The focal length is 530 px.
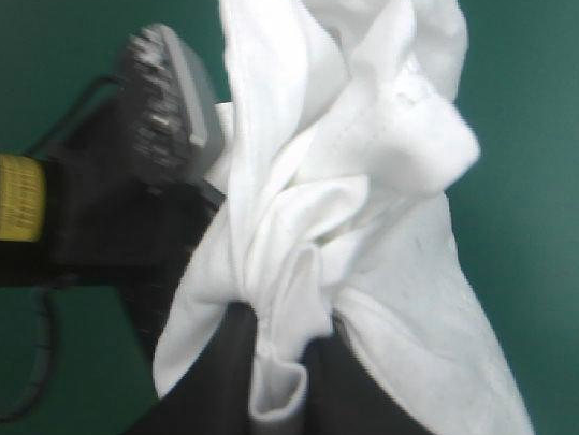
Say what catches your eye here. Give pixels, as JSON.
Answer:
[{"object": "yellow band", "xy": [17, 194]}]

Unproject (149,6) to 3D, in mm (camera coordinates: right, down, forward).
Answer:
(-128, -192, 478)

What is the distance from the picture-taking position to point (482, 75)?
344 millimetres

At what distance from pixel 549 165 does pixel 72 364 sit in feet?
1.23

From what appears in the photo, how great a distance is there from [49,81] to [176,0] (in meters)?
0.16

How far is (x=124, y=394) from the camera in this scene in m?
0.40

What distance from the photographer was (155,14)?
473mm

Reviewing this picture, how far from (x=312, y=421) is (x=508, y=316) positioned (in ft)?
0.85

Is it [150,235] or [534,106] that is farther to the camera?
[534,106]

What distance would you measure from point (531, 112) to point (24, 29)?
500 millimetres

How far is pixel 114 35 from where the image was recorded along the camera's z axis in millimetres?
489

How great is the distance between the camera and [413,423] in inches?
2.92

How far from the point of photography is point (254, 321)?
106 millimetres

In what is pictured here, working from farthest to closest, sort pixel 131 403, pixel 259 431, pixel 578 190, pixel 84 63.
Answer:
pixel 84 63
pixel 131 403
pixel 578 190
pixel 259 431

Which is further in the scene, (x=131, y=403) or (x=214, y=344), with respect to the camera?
(x=131, y=403)

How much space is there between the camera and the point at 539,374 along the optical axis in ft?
0.97

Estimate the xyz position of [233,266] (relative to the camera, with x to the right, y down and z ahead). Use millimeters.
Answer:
(-12, 10, 111)

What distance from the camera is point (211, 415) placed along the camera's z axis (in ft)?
0.25
